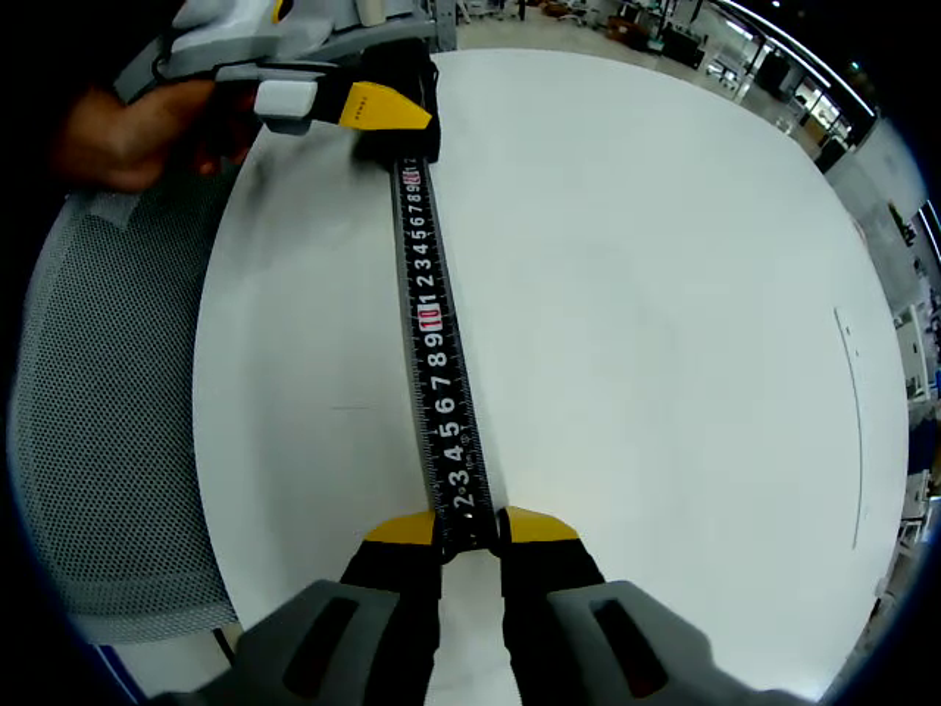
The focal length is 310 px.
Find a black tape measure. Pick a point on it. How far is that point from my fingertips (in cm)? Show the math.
Where the fingertips would meet: at (484, 505), depth ≈ 12.5 cm
Black tape measure: at (449, 437), depth ≈ 11.8 cm
Forward = object depth - fingertip depth = 11.8 - 12.5 = -0.7 cm
Right of the fingertips ≈ -1.4 cm
Down from the fingertips ≈ -3.3 cm
Distance = √(forward² + right² + down²) = √((-0.7)² + (-1.4)² + (-3.3)²) = 3.7 cm
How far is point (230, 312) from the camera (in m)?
0.154
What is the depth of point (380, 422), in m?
0.138
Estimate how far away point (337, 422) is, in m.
0.138
